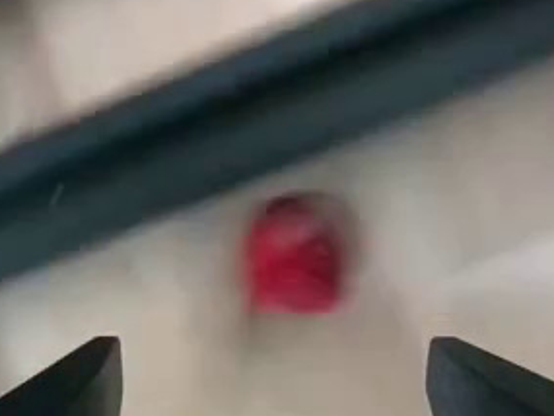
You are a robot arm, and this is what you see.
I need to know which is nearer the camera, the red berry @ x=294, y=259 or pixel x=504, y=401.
pixel x=504, y=401
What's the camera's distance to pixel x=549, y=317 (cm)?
11.9 cm
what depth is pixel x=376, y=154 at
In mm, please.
121 mm
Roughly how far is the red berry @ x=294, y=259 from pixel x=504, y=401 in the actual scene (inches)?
1.7 in
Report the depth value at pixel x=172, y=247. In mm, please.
121 mm
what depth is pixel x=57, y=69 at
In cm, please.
12.3 cm
